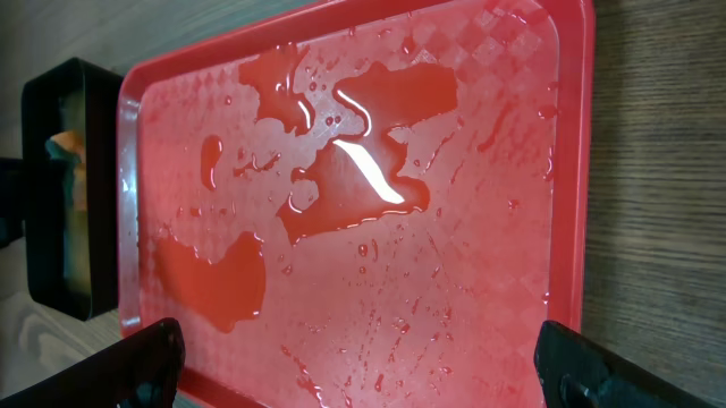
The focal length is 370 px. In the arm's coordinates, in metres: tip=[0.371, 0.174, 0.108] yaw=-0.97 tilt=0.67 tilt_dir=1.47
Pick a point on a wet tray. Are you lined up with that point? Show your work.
Wet tray: at (454, 228)
Where the gripper would land if it went straight down: (474, 267)
Offset right in the image ≈ -0.011 m
Offset up in the image ≈ 0.021 m
Image right, in the arm's axes = (cos(yaw), sin(yaw)) = (cos(-0.97), sin(-0.97)) = (0.565, -0.825)
Image up, in the arm's axes = (-sin(yaw), cos(yaw)) = (0.825, 0.565)
Move = offset right * image right + offset up * image up = -0.011 * (0.565, -0.825) + 0.021 * (0.825, 0.565) = (0.011, 0.021) m
Goal = tip + move = (0.371, 0.174) + (0.011, 0.021) = (0.382, 0.195) m
Distance to move = sqrt(0.011^2 + 0.021^2) = 0.024 m
Lined up (within 0.02 m)? 0.024 >= 0.02, so no
